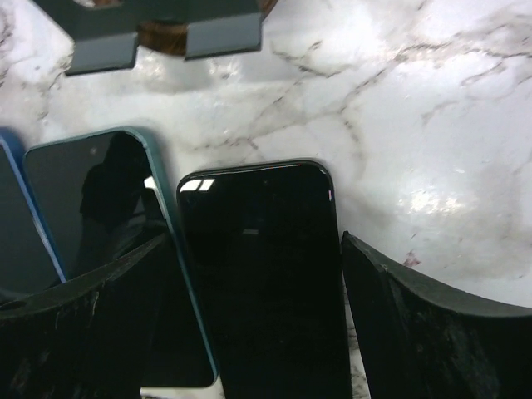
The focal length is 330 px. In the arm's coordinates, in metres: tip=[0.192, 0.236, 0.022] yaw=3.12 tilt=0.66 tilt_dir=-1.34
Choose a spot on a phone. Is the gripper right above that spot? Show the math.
Phone: at (259, 222)
Going straight down, the gripper lands at: (255, 242)
Gap right in the picture ≈ 0.002 m
Gap up in the picture ≈ 0.010 m
Picture right, in the arm's axes = (cos(yaw), sin(yaw)) = (cos(3.12), sin(3.12)) = (-1.000, 0.022)
Picture up, in the arm's axes = (-sin(yaw), cos(yaw)) = (-0.022, -1.000)
Move = gap right * picture right + gap up * picture up = 0.002 * (-1.000, 0.022) + 0.010 * (-0.022, -1.000) = (-0.002, -0.010) m
Goal = tip + move = (0.192, 0.236) + (-0.002, -0.010) = (0.190, 0.226) m
Distance to move = sqrt((-0.002)^2 + (-0.010)^2) = 0.010 m
Lined up (within 0.02 m)? 0.010 < 0.02, so yes
